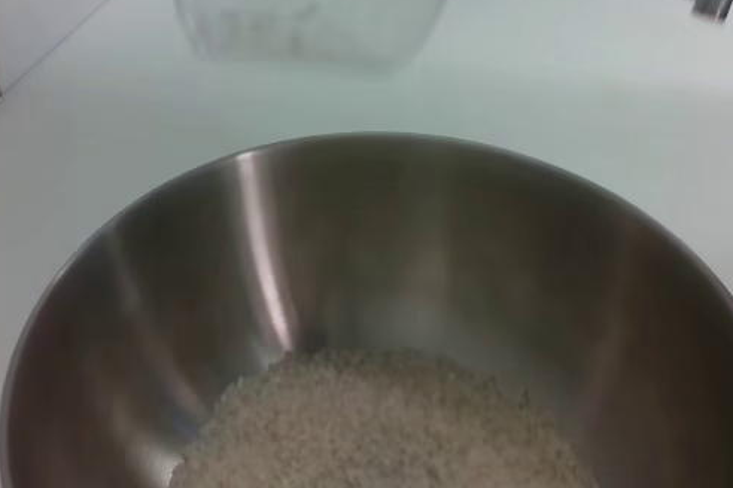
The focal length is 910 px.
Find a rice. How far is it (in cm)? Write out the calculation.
Location: (389, 430)
Edge pixels: (209, 421), (553, 421)
Apparent size = 553 − 209 = 344 px
Actual size ≈ 12.7 cm
Distance from the camera = focal length × actual size / apparent size = 910 × 12.7 / 344 = 33.6 cm
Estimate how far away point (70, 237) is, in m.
0.459
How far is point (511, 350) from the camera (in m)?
0.350
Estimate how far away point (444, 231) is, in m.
0.358
